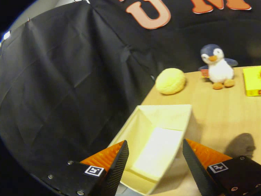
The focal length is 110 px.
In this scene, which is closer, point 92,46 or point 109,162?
point 109,162

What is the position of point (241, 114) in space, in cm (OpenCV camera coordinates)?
(37.5, 7.1, 24.5)

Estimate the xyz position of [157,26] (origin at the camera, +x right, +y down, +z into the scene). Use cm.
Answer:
(15.7, -57.9, 63.7)

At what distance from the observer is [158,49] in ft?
2.705

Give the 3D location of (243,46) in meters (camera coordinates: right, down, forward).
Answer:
(0.596, -0.336, 0.318)

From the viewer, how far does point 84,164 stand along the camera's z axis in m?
0.080

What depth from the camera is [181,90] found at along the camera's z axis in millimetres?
558

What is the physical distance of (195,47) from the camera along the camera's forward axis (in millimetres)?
586

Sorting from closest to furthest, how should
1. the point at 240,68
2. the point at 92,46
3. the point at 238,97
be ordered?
the point at 238,97
the point at 240,68
the point at 92,46

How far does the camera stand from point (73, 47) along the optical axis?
748mm

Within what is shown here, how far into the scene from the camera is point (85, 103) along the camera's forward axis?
2.688 feet

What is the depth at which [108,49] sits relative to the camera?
0.899 meters

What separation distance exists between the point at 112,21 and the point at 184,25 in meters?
0.633

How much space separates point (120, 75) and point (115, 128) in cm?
53.7

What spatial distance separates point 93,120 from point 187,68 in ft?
2.850

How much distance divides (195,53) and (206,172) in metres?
0.792

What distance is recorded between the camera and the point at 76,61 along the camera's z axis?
2.552 feet

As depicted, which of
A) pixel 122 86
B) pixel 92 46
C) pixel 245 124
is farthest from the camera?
pixel 122 86

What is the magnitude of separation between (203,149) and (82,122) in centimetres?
83.5

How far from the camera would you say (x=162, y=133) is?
40.5 centimetres

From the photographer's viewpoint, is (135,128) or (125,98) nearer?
(135,128)

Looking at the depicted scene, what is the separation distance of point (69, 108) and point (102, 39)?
27.53 inches

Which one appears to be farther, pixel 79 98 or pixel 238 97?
pixel 79 98
